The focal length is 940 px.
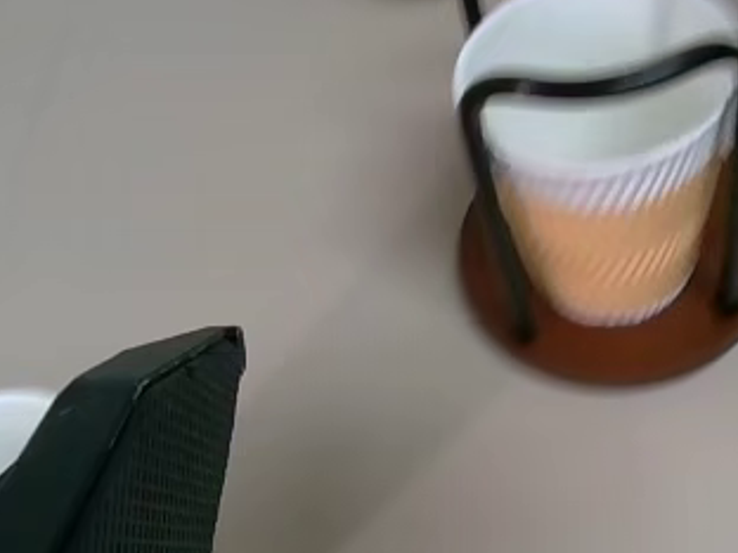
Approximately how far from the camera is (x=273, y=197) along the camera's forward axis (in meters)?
0.368

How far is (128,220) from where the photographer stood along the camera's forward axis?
385 millimetres

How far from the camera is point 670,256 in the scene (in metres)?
0.259

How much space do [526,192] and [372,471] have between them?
4.33 inches

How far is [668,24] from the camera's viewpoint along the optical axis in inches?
9.69

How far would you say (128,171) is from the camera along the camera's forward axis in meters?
0.400

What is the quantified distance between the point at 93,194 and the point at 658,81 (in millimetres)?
262

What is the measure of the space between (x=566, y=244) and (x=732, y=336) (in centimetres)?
7.0

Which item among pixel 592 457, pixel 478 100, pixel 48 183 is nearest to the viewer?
pixel 478 100

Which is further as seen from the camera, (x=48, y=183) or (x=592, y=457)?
(x=48, y=183)

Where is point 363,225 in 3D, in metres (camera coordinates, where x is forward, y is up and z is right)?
(0.349, 0.019, -0.002)

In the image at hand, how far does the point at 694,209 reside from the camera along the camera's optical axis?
0.244 m

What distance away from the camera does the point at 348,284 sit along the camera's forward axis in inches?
13.28

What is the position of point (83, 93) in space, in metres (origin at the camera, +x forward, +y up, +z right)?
(0.436, 0.084, -0.129)

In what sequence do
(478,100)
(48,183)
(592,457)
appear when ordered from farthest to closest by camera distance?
(48,183) > (592,457) > (478,100)

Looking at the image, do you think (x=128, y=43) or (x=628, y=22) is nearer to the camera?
(x=628, y=22)

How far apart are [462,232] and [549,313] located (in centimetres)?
4.8

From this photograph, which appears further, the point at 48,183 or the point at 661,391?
the point at 48,183

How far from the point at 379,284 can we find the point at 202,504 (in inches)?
9.62

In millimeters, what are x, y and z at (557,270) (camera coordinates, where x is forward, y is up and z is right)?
(271, 2, 55)

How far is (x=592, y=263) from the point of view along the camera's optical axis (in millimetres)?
257

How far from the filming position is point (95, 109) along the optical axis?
42.8cm

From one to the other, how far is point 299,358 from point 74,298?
102 mm
